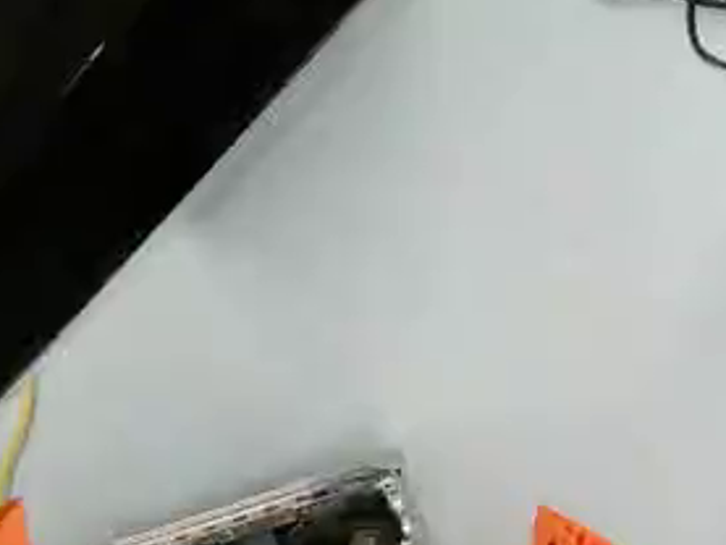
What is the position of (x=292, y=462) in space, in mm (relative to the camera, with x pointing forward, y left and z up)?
(960, 112, -303)

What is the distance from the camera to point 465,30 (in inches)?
34.88

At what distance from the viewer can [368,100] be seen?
880mm

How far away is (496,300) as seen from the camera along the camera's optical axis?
0.961 metres

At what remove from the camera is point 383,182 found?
902 mm

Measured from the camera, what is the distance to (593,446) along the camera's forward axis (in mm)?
1035

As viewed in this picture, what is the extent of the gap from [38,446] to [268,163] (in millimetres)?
560

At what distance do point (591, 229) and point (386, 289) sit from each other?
29.9 cm

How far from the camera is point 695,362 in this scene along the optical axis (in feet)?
3.382

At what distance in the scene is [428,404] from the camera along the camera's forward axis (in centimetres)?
97.5

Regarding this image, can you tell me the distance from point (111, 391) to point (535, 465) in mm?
686

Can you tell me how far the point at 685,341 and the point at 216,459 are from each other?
2.440ft

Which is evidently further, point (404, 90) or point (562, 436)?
point (562, 436)

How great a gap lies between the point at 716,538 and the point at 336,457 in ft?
2.253

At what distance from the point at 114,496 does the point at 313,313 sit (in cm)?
44.2

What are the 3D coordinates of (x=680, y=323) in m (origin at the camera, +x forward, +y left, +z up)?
(1.013, -0.471, -0.085)

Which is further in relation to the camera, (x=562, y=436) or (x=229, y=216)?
(x=562, y=436)

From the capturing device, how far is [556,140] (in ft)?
3.055

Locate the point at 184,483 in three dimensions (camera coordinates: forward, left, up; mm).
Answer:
(940, 285, -337)

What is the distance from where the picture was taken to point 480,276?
0.950m
